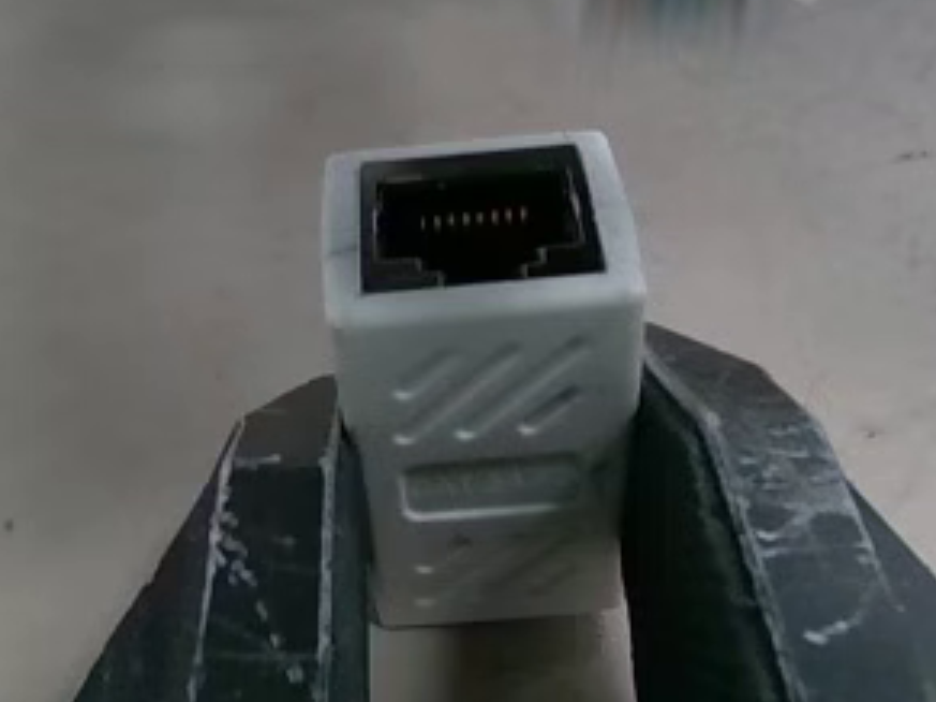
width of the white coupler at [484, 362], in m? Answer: 0.019 m
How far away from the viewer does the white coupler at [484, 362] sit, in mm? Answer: 80 mm
